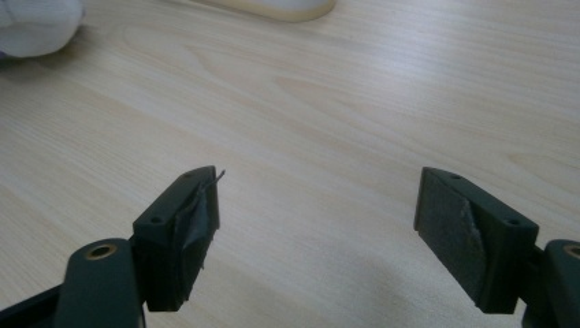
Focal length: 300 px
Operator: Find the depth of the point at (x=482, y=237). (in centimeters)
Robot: 7.1 centimeters
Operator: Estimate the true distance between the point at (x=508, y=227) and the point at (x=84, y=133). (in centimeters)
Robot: 22.5 centimeters
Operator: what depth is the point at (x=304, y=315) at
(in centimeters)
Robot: 12.3 centimeters
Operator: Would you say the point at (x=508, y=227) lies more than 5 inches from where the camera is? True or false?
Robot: false
